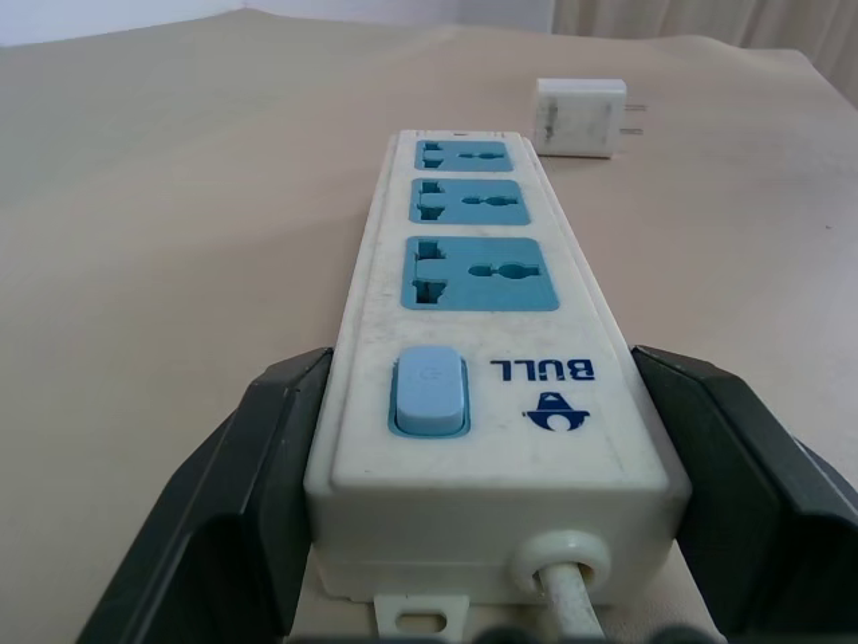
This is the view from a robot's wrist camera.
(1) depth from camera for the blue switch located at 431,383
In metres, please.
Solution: 0.085
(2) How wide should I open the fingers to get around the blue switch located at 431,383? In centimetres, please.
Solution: 1.1
